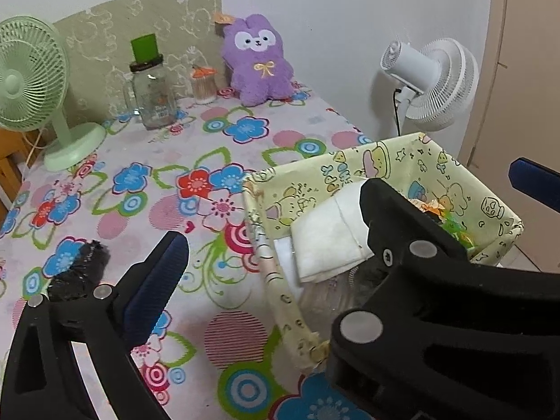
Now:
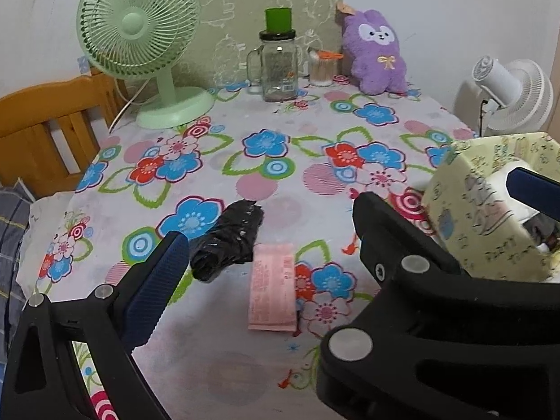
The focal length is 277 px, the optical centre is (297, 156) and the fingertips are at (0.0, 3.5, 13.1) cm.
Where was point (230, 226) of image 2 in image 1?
[76, 267]
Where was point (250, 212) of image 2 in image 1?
[91, 253]
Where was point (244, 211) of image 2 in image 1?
[87, 253]
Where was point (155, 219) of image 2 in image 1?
[42, 259]
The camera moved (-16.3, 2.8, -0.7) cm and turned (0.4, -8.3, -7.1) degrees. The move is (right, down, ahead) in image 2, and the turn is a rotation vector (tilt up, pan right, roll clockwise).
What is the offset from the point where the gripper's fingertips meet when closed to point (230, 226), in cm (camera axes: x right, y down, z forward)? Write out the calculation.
Same point in image 1: (76, 267)
Lens distortion: too large to triangulate
Estimated depth ≈ 26.0 cm
Right of the camera ≈ -6.6 cm
Down from the camera ≈ 6.9 cm
Offset = (right, down, depth) − fingertips = (-6.6, 6.9, 26.0) − (0.0, 3.5, 13.1) = (-6.6, 3.4, 12.9) cm
Would the fingertips close on that exact spot? no
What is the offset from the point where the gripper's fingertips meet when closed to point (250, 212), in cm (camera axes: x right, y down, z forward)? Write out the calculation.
Same point in image 1: (91, 253)
Lens distortion: too large to triangulate
Estimated depth ≈ 27.4 cm
Right of the camera ≈ -4.8 cm
Down from the camera ≈ 5.7 cm
Offset = (right, down, depth) − fingertips = (-4.8, 5.7, 27.4) − (0.0, 3.5, 13.1) = (-4.8, 2.2, 14.3) cm
Would the fingertips close on that exact spot? no
